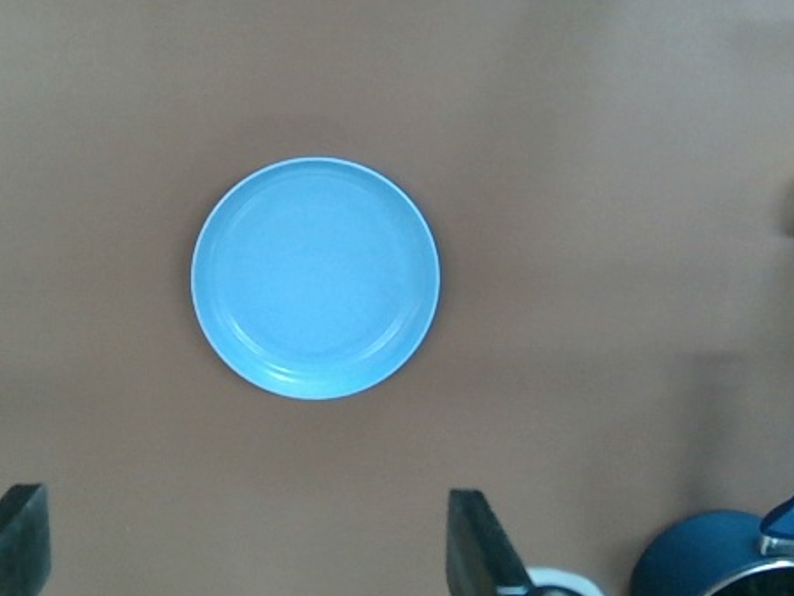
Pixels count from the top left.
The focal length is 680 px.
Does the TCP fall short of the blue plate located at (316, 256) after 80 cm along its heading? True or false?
false
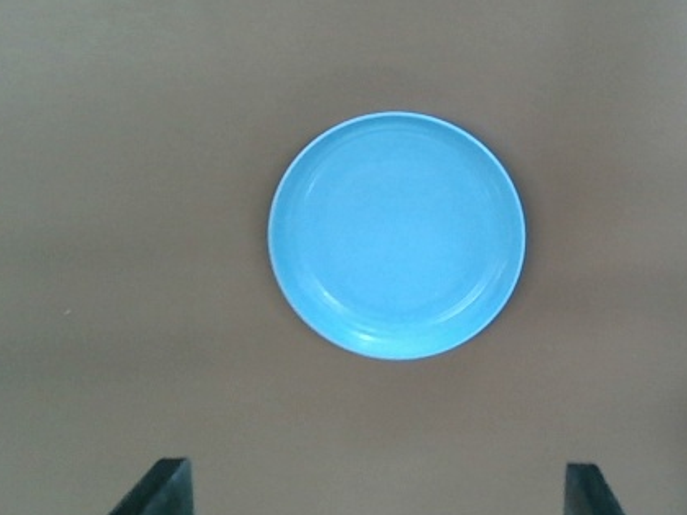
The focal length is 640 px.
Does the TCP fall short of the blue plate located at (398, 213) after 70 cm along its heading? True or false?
false
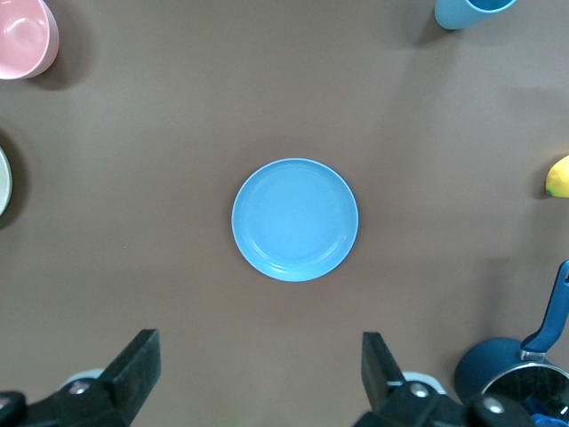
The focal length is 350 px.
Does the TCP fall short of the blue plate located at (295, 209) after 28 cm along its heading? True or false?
true
